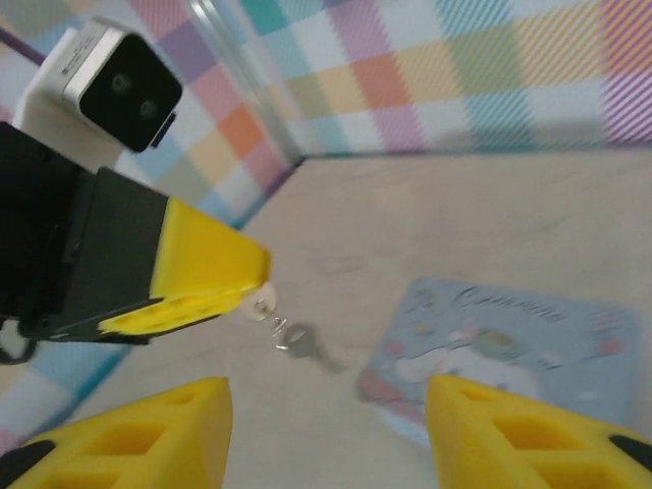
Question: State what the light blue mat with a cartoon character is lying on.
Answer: The light blue mat is lying on a pale, light-coloured tabletop.

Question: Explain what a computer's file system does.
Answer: A file system organises how data is stored, named and found on a storage drive.

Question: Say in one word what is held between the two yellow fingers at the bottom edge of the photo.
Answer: Nothing

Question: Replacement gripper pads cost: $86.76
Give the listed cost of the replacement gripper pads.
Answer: $86.76

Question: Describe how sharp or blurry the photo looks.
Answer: The photo is soft and somewhat blurry, especially on the mat and the background.

Question: Report the point-to-point distance between pixel (294, 126) and pixel (567, 347). Answer in millimeters. Roughly is fine.
Answer: 719

Question: How far away from the viewer does the key at pixel (304, 348) sit? Answer in millimeters. Roughly is fine.
Answer: 487

Question: Straight-line distance, pixel (40, 116) to the key at pixel (304, 348)? Answer in millimeters. Roughly is fine.
Answer: 385

